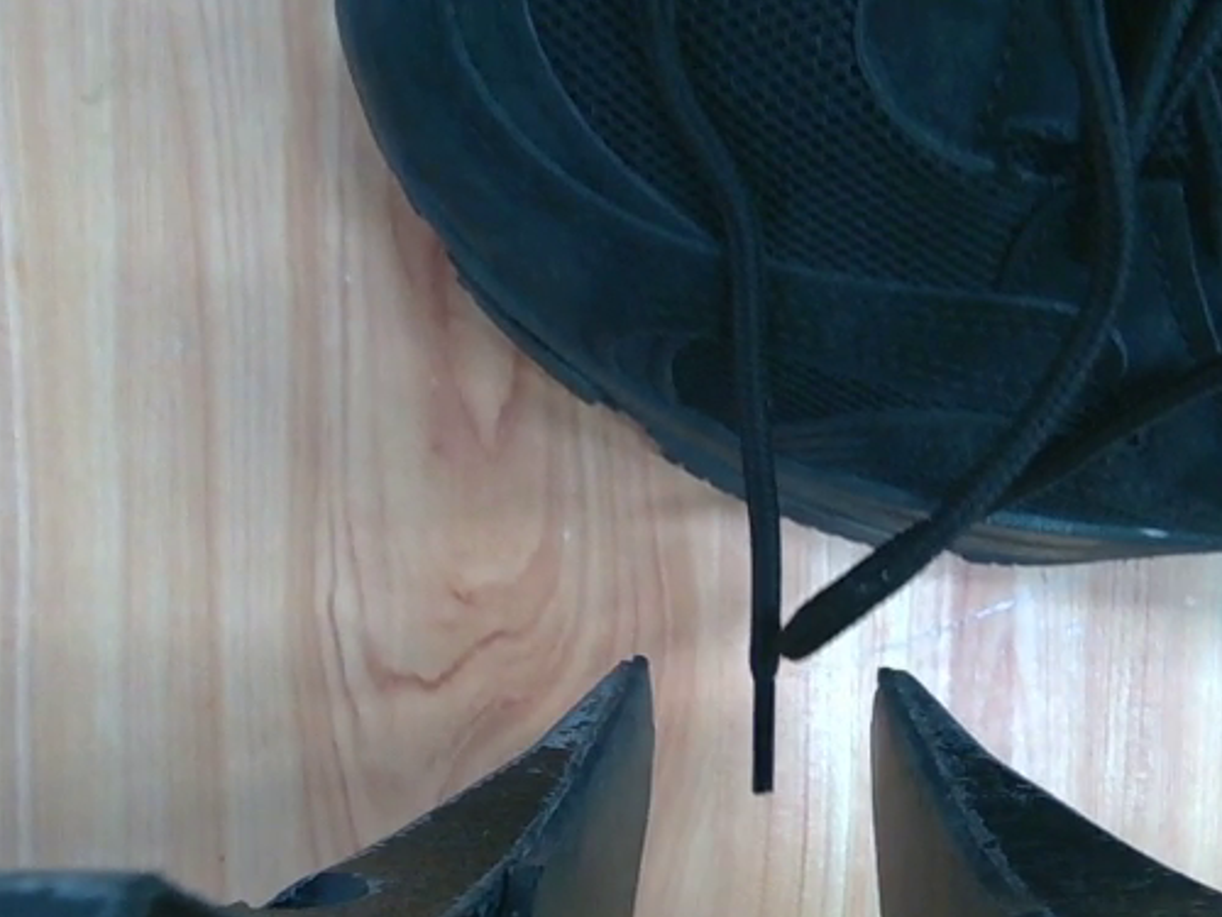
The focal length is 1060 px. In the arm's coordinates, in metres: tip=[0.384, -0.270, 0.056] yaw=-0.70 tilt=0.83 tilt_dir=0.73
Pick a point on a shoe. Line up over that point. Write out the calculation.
Shoe: at (890, 189)
Where the gripper would land: (725, 643)
Error right in the picture ≈ 0.010 m
Error up in the picture ≈ 0.062 m
Picture right, in the arm's axes = (cos(yaw), sin(yaw)) = (cos(-0.70), sin(-0.70)) = (0.765, -0.644)
Picture up, in the arm's axes = (-sin(yaw), cos(yaw)) = (0.644, 0.765)
Move = error right × picture right + error up × picture up = 0.010 × (0.765, -0.644) + 0.062 × (0.644, 0.765) = (0.048, 0.041) m
Target = tip + move = (0.384, -0.270) + (0.048, 0.041) = (0.432, -0.229) m
Distance to move = √(0.048² + 0.041²) = 0.063 m
Lined up already (within 0.02 m)? 0.063 ≥ 0.02, so no
